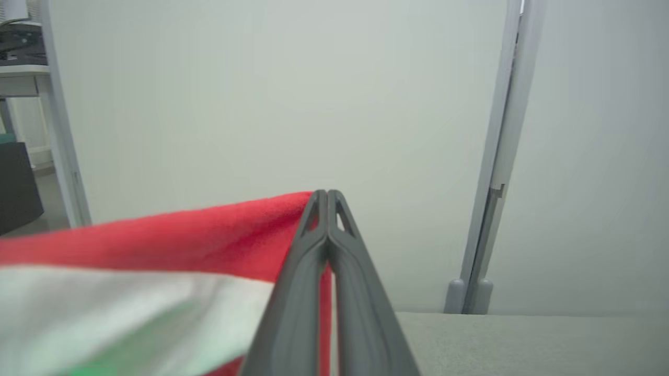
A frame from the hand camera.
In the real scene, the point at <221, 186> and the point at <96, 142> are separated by 320 mm, point to point.
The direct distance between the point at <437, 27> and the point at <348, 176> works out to 358 mm.
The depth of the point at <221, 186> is 621 mm.
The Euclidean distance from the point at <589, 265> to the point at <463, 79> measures 597 mm.
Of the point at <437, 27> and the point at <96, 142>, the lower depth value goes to the point at <437, 27>.
